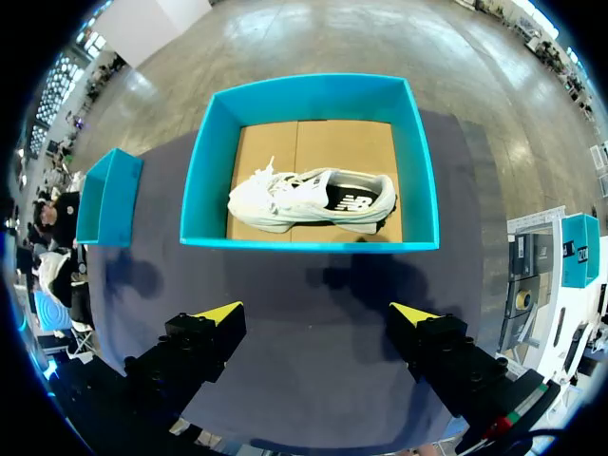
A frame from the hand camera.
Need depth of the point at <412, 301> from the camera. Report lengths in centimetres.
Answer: about 34.6 cm
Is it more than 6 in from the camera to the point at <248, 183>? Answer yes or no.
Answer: yes
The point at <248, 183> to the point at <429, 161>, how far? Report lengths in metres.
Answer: about 0.291 m
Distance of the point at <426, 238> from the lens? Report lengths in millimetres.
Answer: about 251 mm
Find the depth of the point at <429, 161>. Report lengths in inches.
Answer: about 9.2 in
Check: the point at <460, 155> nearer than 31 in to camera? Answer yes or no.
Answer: yes
